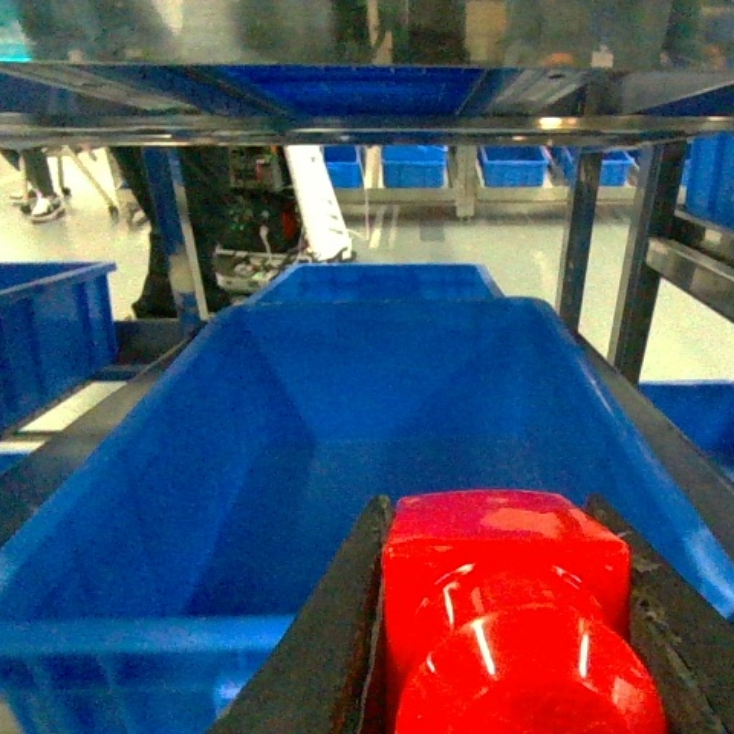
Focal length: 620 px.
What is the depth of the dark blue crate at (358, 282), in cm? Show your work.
True size ≈ 34.5 cm
Edges: (271, 284), (491, 279)
Size in the image = √((491 − 271)² + (284 − 279)²) = 220 px
Depth = focal length × true size / size in the image = 620 × 34.5 / 220 = 97.2 cm
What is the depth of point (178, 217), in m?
0.998
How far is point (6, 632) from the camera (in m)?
0.238
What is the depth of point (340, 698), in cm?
6.2
